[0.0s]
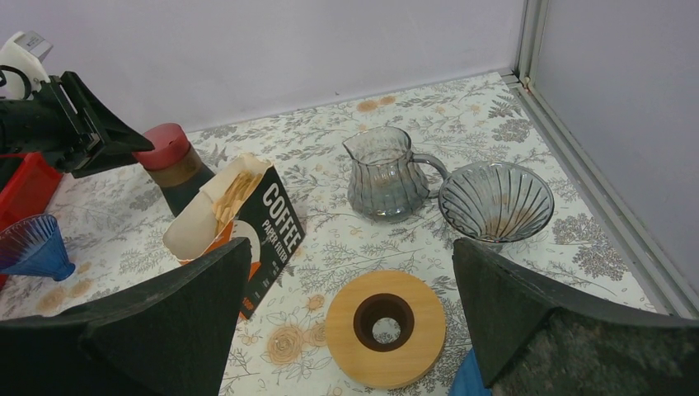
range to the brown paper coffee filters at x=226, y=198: 39.6 centimeters
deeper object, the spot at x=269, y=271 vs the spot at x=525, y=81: the spot at x=525, y=81
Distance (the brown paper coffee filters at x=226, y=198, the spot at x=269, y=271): 10.2 centimeters
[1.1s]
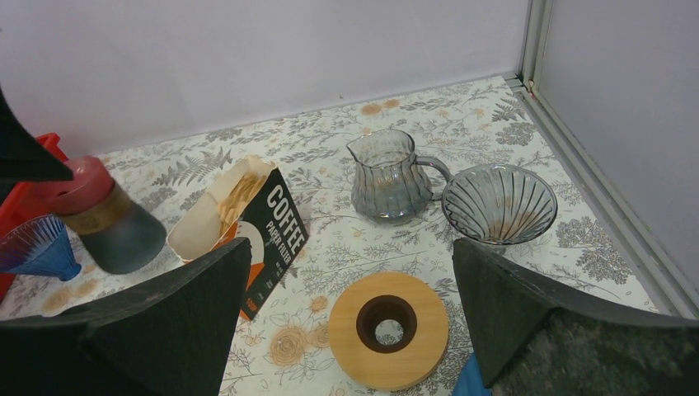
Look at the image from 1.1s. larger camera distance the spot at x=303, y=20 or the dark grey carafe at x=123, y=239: the spot at x=303, y=20
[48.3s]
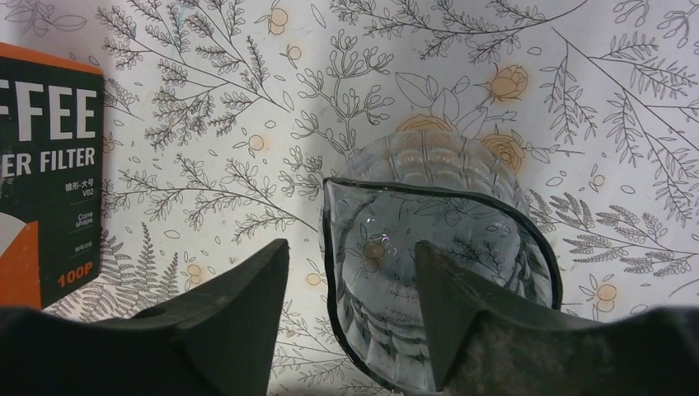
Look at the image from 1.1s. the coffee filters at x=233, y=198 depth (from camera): 39.9 centimeters
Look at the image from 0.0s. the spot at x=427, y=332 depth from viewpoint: 33.7 centimeters
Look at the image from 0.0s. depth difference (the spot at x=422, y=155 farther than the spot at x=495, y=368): 31.6 centimeters
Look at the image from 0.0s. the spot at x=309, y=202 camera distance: 52.6 centimeters
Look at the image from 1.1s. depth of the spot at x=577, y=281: 37.0 centimeters
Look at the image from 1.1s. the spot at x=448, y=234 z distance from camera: 44.5 centimeters
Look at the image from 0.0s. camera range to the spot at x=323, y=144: 61.7 centimeters
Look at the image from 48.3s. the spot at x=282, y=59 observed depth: 19.7 centimeters
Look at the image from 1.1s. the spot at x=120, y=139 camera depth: 77.0 centimeters
